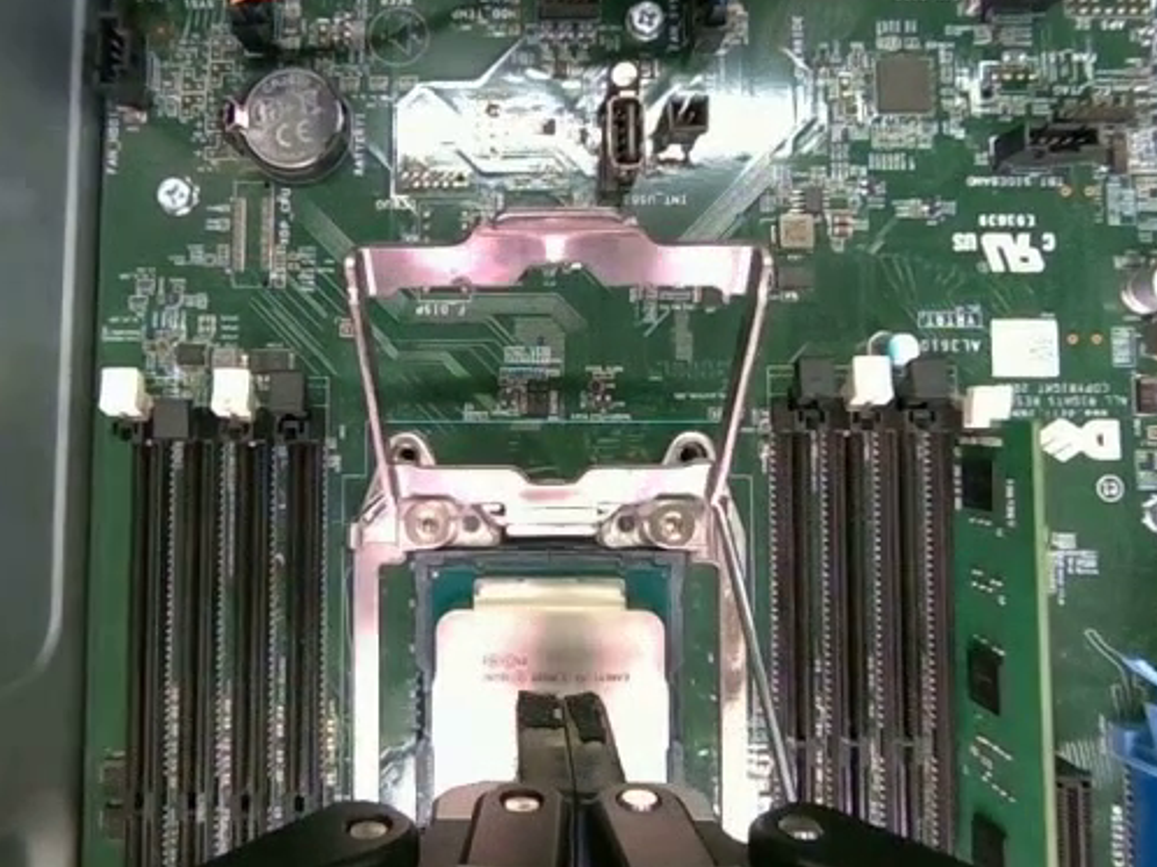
Judging by the image, how wide do you think the chip near <904, 75> is?
To grasp the chip near <904, 75>, the gripper must open about 1.2 cm.
Let me know the depth of the green motherboard.
Relative to the camera, the green motherboard sits at a depth of 16.1 cm.
Give me the range from the camera to the chip near <904, 75>.
From the lens, the chip near <904, 75> is about 18.4 cm away.
